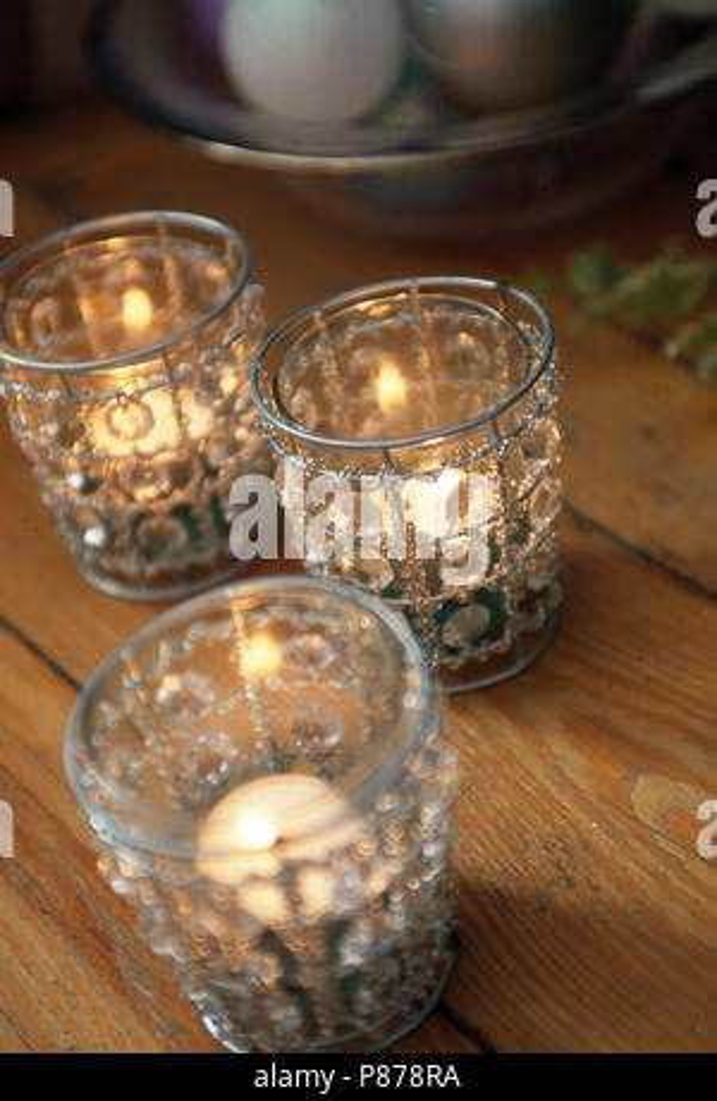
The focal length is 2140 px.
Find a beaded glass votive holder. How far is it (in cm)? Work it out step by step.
Position in the image: (276, 813)
Endpoints: (218, 593), (342, 1047)
Span in the image = sqrt((342 - 218)^2 + (1047 - 593)^2) = 471 px
Actual span ≈ 10.1 cm
Distance from the camera = focal length * actual span / span in the image = 2140 * 10.1 / 471 = 45.9 cm
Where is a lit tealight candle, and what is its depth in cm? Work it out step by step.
Position in the image: (278, 841)
Endpoints: (209, 877), (350, 806)
Span in the image = sqrt((350 - 209)^2 + (877 - 806)^2) = 158 px
Actual span ≈ 3.2 cm
Distance from the camera = focal length * actual span / span in the image = 2140 * 3.2 / 158 = 43.3 cm
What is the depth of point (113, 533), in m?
0.605
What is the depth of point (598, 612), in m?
0.572
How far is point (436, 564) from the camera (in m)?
0.534
